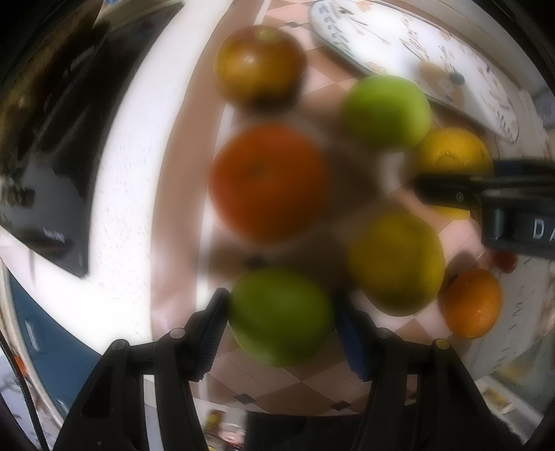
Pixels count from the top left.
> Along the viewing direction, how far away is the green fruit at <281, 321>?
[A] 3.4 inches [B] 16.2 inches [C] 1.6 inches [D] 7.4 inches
A
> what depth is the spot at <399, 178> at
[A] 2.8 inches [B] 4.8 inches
B
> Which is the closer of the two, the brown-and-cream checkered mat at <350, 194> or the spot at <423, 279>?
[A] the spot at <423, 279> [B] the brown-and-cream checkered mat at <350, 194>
A
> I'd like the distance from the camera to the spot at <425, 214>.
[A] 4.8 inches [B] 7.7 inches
A
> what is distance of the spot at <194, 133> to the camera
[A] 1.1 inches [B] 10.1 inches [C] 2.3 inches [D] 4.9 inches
D
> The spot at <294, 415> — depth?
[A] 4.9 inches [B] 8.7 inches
A
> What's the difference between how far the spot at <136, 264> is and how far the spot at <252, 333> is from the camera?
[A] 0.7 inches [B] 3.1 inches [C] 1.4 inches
C
